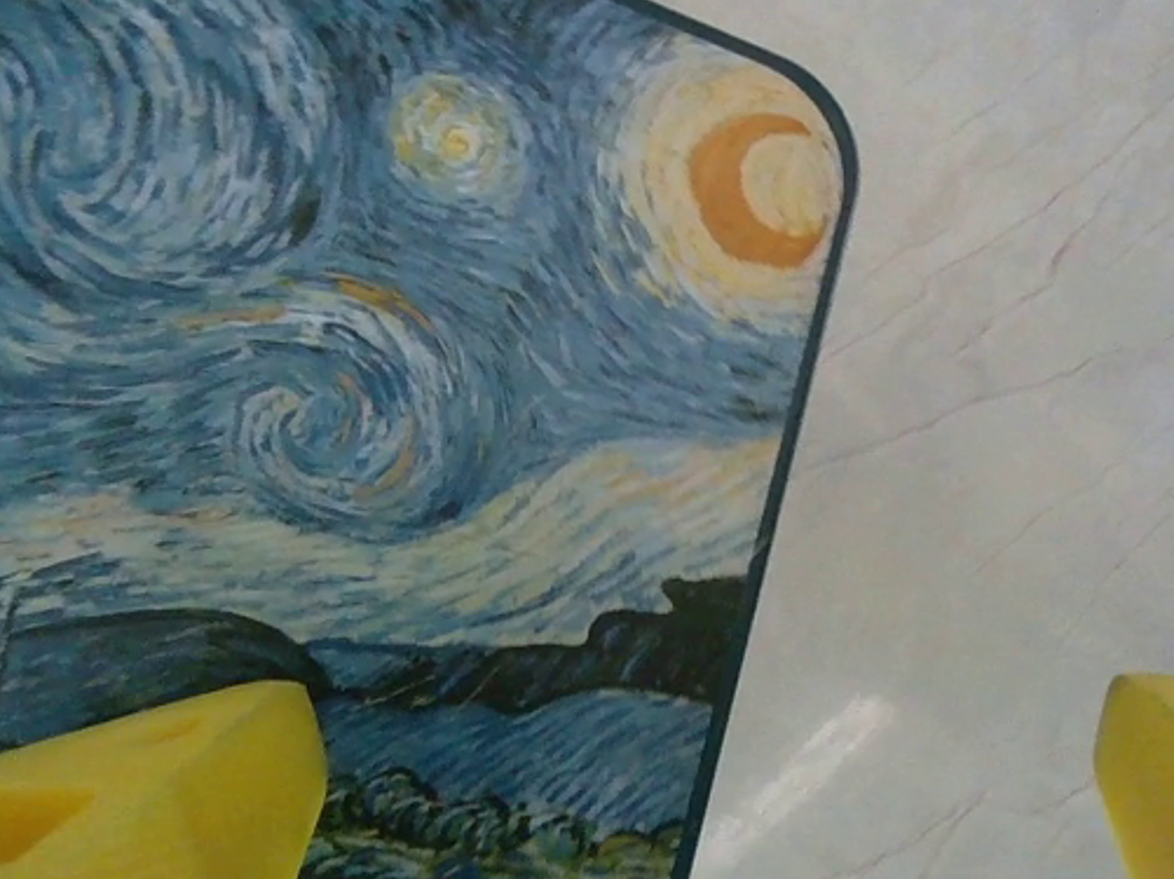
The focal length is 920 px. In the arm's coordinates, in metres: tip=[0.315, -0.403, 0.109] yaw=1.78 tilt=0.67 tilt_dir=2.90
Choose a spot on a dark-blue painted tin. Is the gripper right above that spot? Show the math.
Dark-blue painted tin: pixel (385, 329)
Going straight down, the gripper lands at: (666, 701)
Error right in the picture ~ -0.032 m
Error up in the picture ~ 0.042 m
Picture right, in the arm's axes = (cos(yaw), sin(yaw)) = (cos(1.78), sin(1.78)) = (-0.208, 0.978)
Picture up, in the arm's axes = (-sin(yaw), cos(yaw)) = (-0.978, -0.208)
Move = error right * picture right + error up * picture up = -0.032 * (-0.208, 0.978) + 0.042 * (-0.978, -0.208) = (-0.034, -0.040) m
Target = tip + move = (0.315, -0.403) + (-0.034, -0.040) = (0.281, -0.443) m
Length of the move = sqrt((-0.034)**2 + (-0.040)**2) = 0.052 m
Lined up (within 0.02 m)? 0.052 >= 0.02, so no
